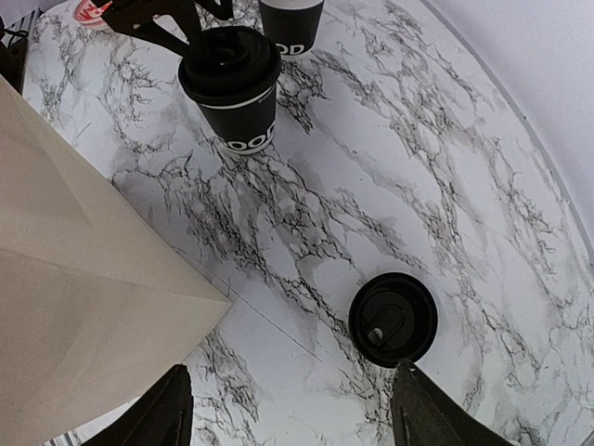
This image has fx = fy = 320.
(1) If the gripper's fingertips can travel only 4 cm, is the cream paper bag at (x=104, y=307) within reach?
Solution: No
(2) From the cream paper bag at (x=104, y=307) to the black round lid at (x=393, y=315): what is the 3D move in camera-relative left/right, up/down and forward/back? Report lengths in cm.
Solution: 15.9 cm right; 6.4 cm down; 20.2 cm forward
